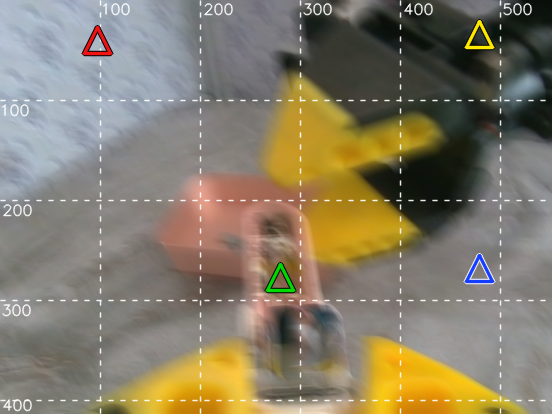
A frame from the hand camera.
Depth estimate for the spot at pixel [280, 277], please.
0.103 m
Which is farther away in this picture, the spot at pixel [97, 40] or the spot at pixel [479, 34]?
the spot at pixel [97, 40]
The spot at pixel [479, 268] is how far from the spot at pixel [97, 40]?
0.629 m
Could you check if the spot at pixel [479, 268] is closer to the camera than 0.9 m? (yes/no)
yes
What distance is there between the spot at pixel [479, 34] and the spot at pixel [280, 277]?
0.128 m
